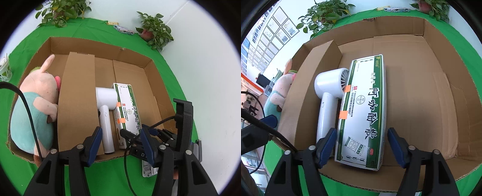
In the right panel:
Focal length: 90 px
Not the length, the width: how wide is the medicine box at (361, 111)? 6.3 cm
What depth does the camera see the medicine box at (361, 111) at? 12.0 cm
